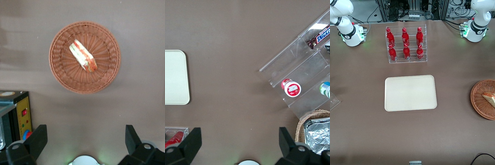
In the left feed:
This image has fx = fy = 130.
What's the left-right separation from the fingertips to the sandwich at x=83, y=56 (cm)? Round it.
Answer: left: 4 cm
